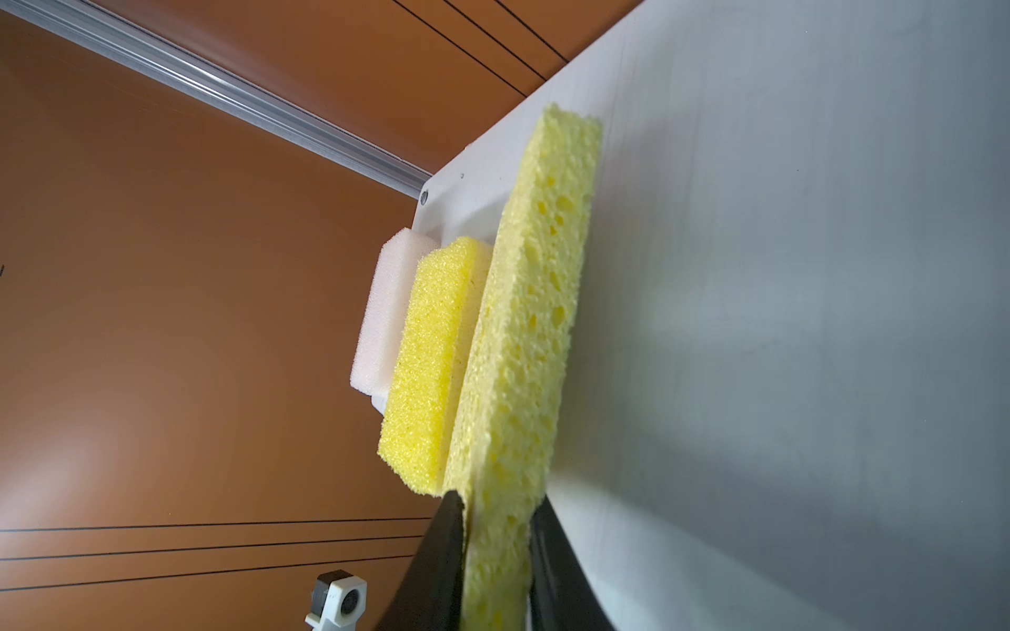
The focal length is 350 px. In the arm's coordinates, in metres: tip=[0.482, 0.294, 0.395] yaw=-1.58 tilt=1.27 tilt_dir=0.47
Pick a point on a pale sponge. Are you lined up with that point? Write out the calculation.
Pale sponge: pixel (408, 246)
Spot straight below the gripper: (571, 510)
Offset right in the image ≈ -0.103 m
Offset up in the image ≈ 0.157 m
Image right, in the arm's axes = (cos(yaw), sin(yaw)) = (cos(-1.58), sin(-1.58)) = (-0.009, -1.000)
Image up, in the arm's axes = (-sin(yaw), cos(yaw)) = (1.000, -0.009)
Move = offset right × image right + offset up × image up = -0.103 × (-0.009, -1.000) + 0.157 × (1.000, -0.009) = (0.158, 0.102) m
Goal = tip + move = (0.482, 0.294) + (0.158, 0.102) = (0.640, 0.396) m
Length of the move = √(0.158² + 0.102²) = 0.188 m
Lined up (within 0.02 m)? 0.188 ≥ 0.02, so no
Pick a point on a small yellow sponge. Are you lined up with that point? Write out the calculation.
Small yellow sponge: pixel (447, 290)
Spot straight below the gripper: (571, 510)
Offset right in the image ≈ -0.049 m
Offset up in the image ≈ 0.095 m
Image right, in the arm's axes = (cos(yaw), sin(yaw)) = (cos(-1.58), sin(-1.58)) = (-0.009, -1.000)
Image up, in the arm's axes = (-sin(yaw), cos(yaw)) = (1.000, -0.009)
Move = offset right × image right + offset up × image up = -0.049 × (-0.009, -1.000) + 0.095 × (1.000, -0.009) = (0.095, 0.048) m
Goal = tip + move = (0.482, 0.294) + (0.095, 0.048) = (0.577, 0.342) m
Length of the move = √(0.095² + 0.048²) = 0.106 m
Lined up (within 0.02 m)? 0.106 ≥ 0.02, so no
